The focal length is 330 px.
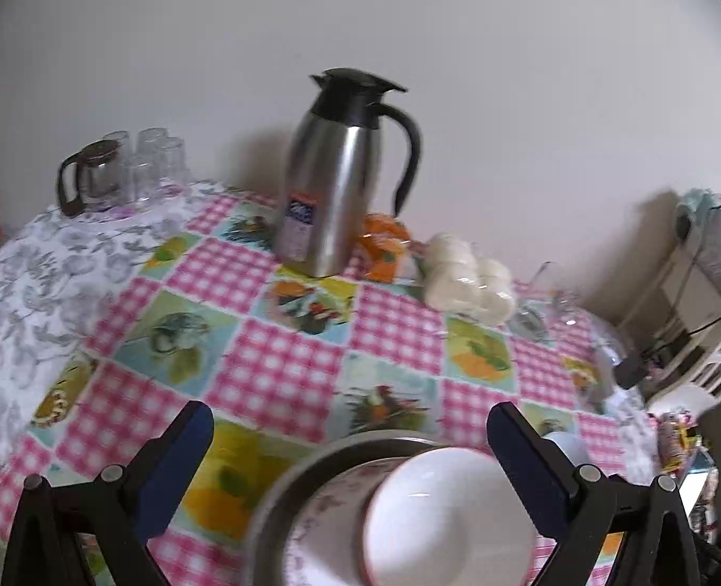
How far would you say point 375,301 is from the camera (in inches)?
17.27

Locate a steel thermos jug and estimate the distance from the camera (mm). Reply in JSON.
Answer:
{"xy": [334, 181], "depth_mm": 362}

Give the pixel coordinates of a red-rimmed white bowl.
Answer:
(450,535)

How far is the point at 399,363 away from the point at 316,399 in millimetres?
111

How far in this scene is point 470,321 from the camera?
46.2cm

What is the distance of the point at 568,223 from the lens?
0.543 m

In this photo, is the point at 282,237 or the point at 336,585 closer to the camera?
the point at 336,585

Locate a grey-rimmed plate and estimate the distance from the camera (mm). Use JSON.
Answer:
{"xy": [270, 519], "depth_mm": 167}

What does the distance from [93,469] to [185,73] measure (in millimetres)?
635

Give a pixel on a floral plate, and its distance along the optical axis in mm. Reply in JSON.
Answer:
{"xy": [318, 556], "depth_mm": 170}

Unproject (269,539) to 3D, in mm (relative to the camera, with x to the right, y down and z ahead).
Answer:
(-57, 157, 158)

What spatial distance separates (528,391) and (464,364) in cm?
10.9

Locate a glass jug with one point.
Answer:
[91,175]

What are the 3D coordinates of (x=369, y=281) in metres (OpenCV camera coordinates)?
(0.013, -0.017, 0.466)

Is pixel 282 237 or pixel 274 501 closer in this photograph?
pixel 274 501

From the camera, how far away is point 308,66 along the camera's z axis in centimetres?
44.0

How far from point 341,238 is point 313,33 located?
0.360m

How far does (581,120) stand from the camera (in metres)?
0.421

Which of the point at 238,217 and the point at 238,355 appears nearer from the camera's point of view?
the point at 238,355

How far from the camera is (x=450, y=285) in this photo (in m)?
0.424

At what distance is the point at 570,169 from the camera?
0.480 m

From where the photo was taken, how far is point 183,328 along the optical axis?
32.0cm
